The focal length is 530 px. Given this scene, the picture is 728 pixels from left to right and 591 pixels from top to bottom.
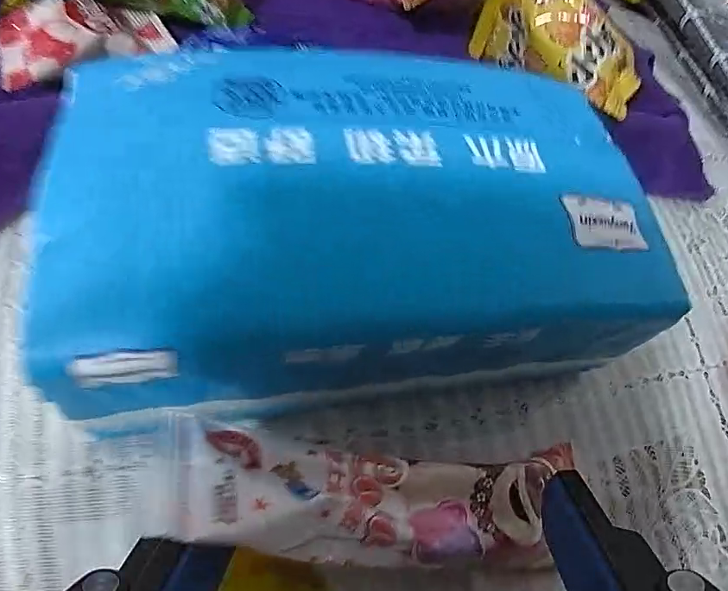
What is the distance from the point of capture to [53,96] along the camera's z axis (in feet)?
0.439

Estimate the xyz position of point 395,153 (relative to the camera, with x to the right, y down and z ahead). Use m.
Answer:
(0.007, -0.031, 0.112)

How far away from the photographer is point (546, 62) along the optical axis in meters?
0.197

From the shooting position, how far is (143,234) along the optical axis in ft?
0.301

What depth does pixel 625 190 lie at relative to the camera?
130mm

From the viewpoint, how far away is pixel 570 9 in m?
0.186

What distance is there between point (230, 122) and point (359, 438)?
0.285 ft

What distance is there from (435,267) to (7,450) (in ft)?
0.397

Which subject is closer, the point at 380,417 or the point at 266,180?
the point at 266,180

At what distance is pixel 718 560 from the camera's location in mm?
139

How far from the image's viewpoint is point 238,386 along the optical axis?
0.335 ft

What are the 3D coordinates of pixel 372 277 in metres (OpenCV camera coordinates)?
(0.002, -0.003, 0.098)

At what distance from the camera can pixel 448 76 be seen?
0.433 feet

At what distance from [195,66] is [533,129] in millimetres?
86

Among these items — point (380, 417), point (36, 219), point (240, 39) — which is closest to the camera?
point (36, 219)

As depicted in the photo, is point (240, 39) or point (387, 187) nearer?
point (387, 187)

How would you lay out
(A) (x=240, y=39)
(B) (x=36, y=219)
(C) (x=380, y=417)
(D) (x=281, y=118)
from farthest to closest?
(A) (x=240, y=39), (C) (x=380, y=417), (D) (x=281, y=118), (B) (x=36, y=219)

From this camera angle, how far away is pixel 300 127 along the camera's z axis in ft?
0.359

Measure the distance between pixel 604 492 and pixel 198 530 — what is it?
0.406 feet

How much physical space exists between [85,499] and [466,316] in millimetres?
104

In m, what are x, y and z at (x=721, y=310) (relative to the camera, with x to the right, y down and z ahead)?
(0.162, 0.003, 0.203)

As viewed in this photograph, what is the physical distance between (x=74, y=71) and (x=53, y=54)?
0.220ft

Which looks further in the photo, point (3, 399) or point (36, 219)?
point (3, 399)
